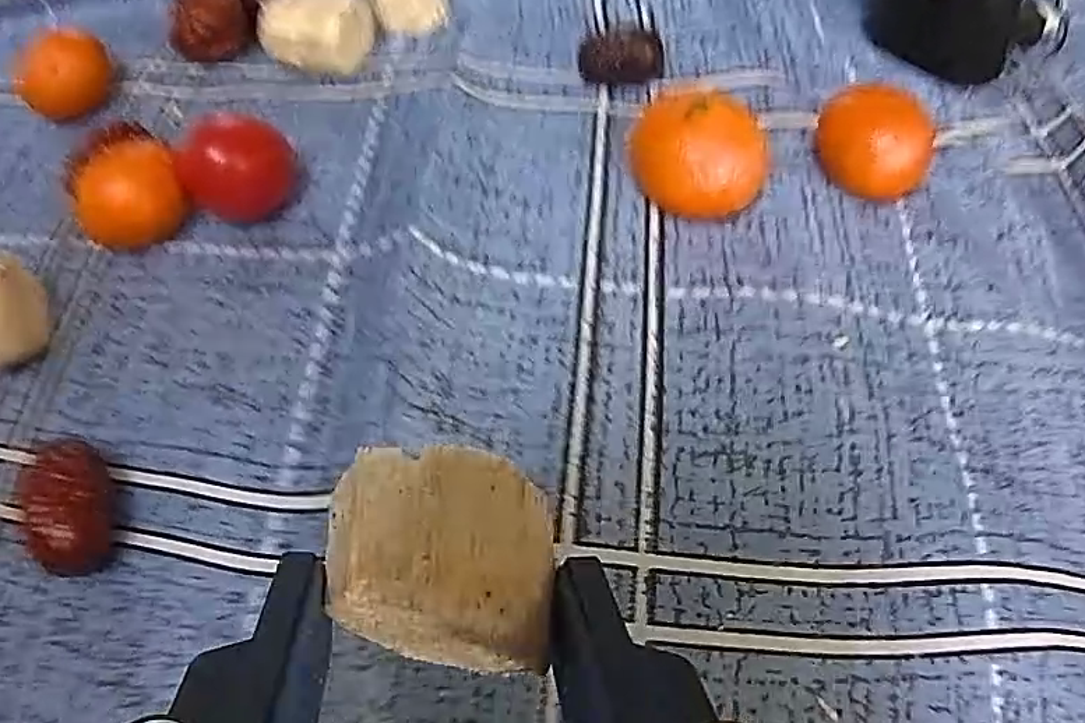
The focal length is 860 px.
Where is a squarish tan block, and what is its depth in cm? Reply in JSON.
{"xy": [444, 557], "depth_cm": 10.4}
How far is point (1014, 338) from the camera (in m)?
0.180
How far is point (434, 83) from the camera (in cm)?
26.2
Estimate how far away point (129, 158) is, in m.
0.219
